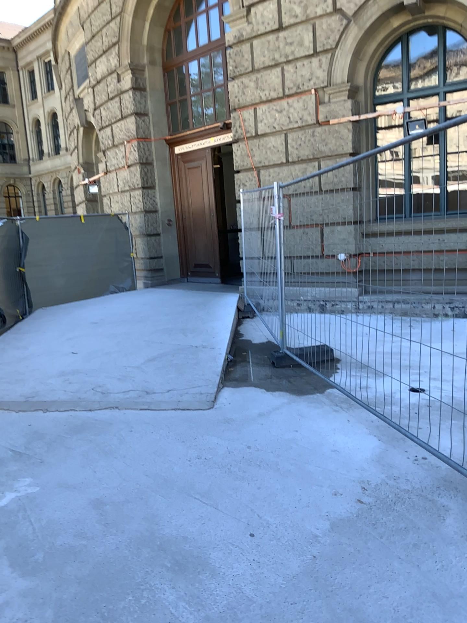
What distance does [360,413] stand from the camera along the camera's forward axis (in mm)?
4160

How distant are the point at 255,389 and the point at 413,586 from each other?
284 centimetres

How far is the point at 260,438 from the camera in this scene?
3699 mm

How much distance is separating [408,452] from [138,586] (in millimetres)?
1951

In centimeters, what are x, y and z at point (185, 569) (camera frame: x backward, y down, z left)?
(-225, 113, 22)

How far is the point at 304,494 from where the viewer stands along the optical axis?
2.85m

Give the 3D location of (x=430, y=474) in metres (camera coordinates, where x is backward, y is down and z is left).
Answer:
(-3.02, 0.96, -1.14)

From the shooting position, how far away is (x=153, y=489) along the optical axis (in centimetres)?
299

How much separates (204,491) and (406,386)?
2258 millimetres

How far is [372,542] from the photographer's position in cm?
239

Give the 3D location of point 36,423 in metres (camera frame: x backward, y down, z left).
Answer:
(-4.22, 0.92, 1.61)

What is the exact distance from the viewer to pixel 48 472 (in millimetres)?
3295

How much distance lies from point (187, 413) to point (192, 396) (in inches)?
13.9

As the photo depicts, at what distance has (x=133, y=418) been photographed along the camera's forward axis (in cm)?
423

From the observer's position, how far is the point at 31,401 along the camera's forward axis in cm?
475

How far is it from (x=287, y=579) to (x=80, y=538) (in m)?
1.04

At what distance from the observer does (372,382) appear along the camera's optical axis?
15.7 feet
